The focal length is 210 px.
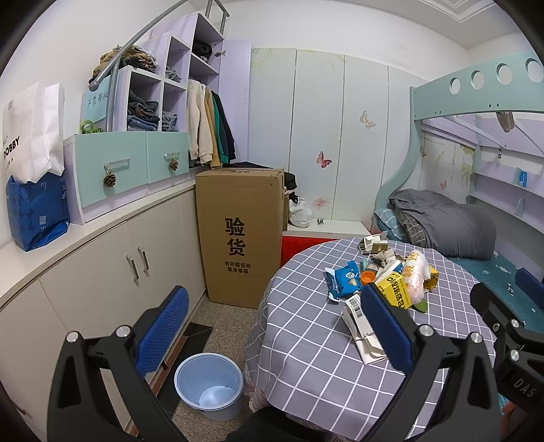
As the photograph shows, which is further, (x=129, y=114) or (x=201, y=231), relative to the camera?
(x=201, y=231)

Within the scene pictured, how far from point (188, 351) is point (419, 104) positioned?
237.2cm

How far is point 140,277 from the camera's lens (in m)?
0.618

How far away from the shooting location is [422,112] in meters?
1.211

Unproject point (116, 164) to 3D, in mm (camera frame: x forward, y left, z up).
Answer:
(511, 506, 206)

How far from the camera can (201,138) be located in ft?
3.392

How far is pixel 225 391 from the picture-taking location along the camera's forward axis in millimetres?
643

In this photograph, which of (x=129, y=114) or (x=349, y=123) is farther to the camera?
(x=349, y=123)

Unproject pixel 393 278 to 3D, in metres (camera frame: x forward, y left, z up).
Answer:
(0.303, -0.201, -0.085)

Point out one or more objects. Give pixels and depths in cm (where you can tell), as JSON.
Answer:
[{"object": "white cabinet run", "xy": [102, 265], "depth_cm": 43.2}, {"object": "tall cardboard box", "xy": [241, 238], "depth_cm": 111.7}, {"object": "light blue bin", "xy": [209, 386], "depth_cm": 64.1}, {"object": "blue wrapper", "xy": [343, 277]}]

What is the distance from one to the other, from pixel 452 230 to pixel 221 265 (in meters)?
1.422

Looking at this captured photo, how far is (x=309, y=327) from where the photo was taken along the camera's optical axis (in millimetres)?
315

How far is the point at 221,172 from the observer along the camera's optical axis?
41.47 inches

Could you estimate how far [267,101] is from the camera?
1.444 metres

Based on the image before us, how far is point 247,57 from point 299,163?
3.287 ft

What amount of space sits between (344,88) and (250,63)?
77.3 centimetres

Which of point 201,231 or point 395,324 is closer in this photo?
point 395,324

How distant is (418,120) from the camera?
1290 mm
